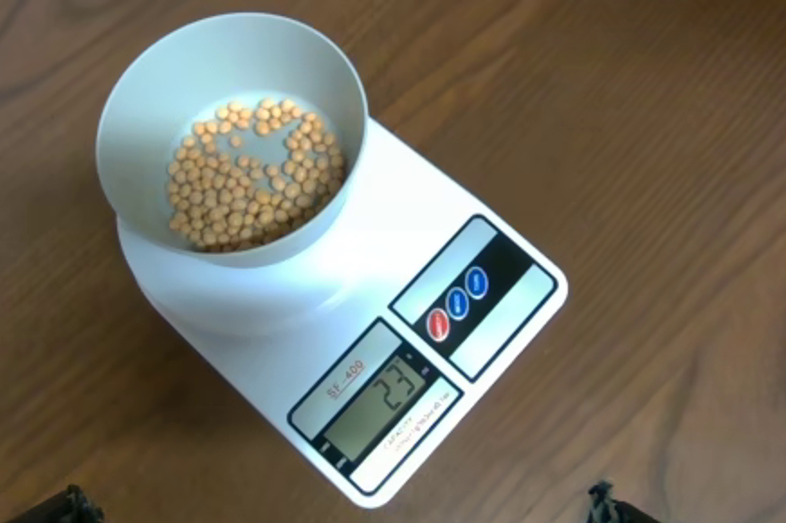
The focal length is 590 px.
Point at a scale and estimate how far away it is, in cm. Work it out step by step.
Pixel: (365, 334)
Opposite edges: (233, 384), (431, 164)
Span in the image = √((431 - 233)² + (384 - 164)²) = 296 px
Physical span ≈ 15.1 cm
Depth = focal length · physical span / span in the image = 590 · 15.1 / 296 = 30.1 cm
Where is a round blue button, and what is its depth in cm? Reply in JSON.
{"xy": [456, 298], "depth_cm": 29.0}
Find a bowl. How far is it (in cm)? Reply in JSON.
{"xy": [240, 56], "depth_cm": 28.0}
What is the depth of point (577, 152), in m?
0.32
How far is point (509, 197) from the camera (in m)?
0.32
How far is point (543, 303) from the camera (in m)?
0.29
